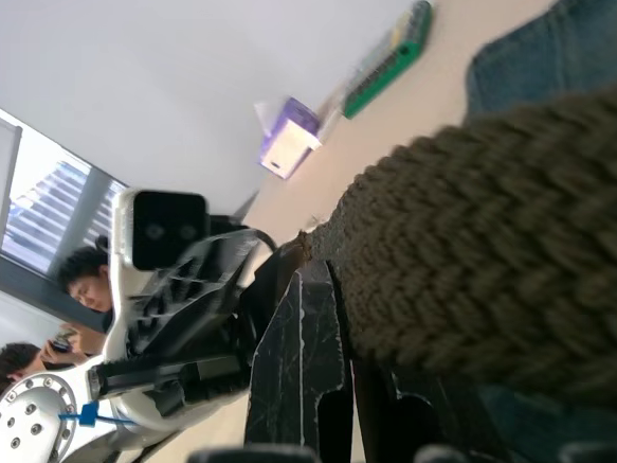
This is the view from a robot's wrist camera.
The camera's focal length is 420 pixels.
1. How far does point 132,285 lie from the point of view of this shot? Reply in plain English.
I'd say 19.3 cm.
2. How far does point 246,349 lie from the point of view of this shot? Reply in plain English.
I'd say 17.9 cm.
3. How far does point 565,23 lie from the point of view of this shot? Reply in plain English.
I'd say 26.3 cm.
